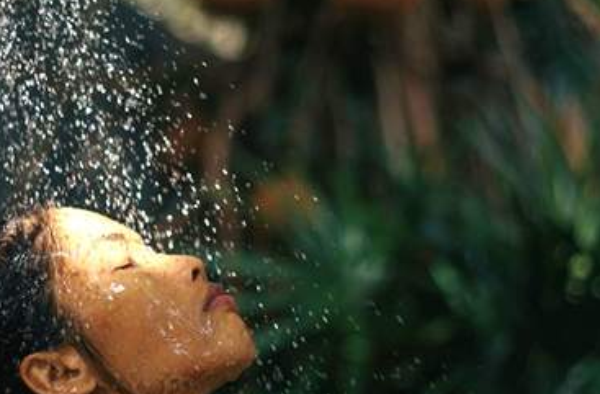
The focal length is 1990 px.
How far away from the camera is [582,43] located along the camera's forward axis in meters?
4.21

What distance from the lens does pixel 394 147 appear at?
12.7ft

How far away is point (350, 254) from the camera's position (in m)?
3.54

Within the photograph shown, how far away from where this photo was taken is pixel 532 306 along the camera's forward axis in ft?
11.4

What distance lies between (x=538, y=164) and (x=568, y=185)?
0.32 feet

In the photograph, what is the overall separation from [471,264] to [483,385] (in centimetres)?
25

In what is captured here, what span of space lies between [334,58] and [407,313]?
2.73ft

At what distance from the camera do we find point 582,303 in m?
3.48

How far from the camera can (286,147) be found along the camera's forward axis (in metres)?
3.97

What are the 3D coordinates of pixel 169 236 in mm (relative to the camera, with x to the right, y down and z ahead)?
(-158, 47, 2408)

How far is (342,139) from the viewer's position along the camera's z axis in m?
3.99

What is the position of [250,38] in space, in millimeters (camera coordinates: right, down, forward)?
(-104, -335, 4213)

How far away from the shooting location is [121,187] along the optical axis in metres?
2.59

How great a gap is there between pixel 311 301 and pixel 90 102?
3.41ft

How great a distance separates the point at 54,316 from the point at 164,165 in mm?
1980

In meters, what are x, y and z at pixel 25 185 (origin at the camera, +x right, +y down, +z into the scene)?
(-0.30, -0.01, 2.15)

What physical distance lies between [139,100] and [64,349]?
2.23 m

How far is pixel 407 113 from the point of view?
13.2 feet

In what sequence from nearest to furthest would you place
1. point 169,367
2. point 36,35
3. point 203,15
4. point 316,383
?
point 169,367 < point 36,35 < point 316,383 < point 203,15

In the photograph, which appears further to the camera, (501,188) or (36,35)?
(501,188)

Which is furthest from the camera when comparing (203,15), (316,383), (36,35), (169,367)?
(203,15)

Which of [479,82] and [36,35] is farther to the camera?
[479,82]

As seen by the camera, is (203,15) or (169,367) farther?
(203,15)
